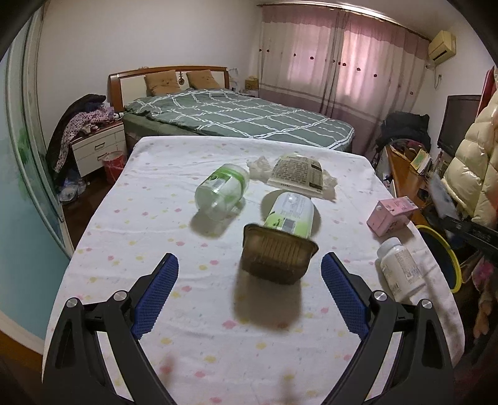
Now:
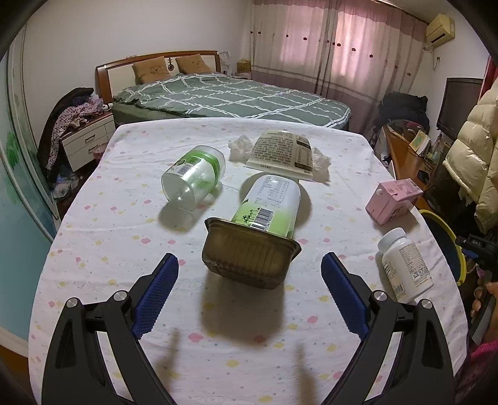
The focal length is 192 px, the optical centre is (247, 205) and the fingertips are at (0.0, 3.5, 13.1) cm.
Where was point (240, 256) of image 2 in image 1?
[274, 253]
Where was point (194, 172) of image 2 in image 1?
[226, 187]
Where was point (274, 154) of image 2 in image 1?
[293, 174]
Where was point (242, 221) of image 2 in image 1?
[273, 227]
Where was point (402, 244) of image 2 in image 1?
[397, 250]
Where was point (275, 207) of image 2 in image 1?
[297, 218]
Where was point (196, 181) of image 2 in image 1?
[227, 195]
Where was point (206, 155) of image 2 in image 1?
[234, 172]
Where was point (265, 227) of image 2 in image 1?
[291, 232]
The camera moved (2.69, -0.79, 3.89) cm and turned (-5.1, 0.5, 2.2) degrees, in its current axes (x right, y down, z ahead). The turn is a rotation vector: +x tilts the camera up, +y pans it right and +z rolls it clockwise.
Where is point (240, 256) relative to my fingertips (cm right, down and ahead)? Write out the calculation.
In image 1: (274, 253)
Lens distortion: small
Corrected for the turn = (274, 253) rotated by (5.1, -0.5, -2.2) degrees = (273, 234)
Parallax in x = 273 - 240 = 33 px
Pixels from centre = 273 - 247 = 26 px
Depth = (focal length · move right - pixels from centre · move ahead) / parallax = (192 · 2.69 - 26 · 3.89) / 33 = (516.48 - 101.14) / 33 = 415.34 / 33 = 12.6 cm
Right of the camera = (x - centre x) · depth / focal length = (240 - 247) · 12.6 / 192 = -0.5 cm
Down from the camera = (y - centre y) · depth / focal length = (256 - 205) · 12.6 / 192 = 3.3 cm
Offset = (right, down, depth) - fingertips = (-0.5, 3.3, 12.6) - (0.0, 3.5, 13.1) = (-0.5, -0.2, -0.5) cm
Between the fingers? yes
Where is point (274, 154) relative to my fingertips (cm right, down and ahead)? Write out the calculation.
In image 1: (293, 174)
Lens distortion: small
Corrected for the turn = (293, 174) rotated by (5.1, -0.5, -2.2) degrees = (291, 154)
Parallax in x = 291 - 274 = 17 px
Pixels from centre = 291 - 247 = 44 px
Depth = (focal length · move right - pixels from centre · move ahead) / parallax = (192 · 2.69 - 44 · 3.89) / 17 = (516.48 - 171.16) / 17 = 345.32 / 17 = 20.3 cm
Right of the camera ≈ 3.0 cm
Down from the camera ≈ -5.6 cm
Offset = (right, down, depth) - fingertips = (3.0, -5.6, 20.3) - (0.0, 3.5, 13.1) = (3.0, -9.1, 7.2) cm
Between the fingers? no
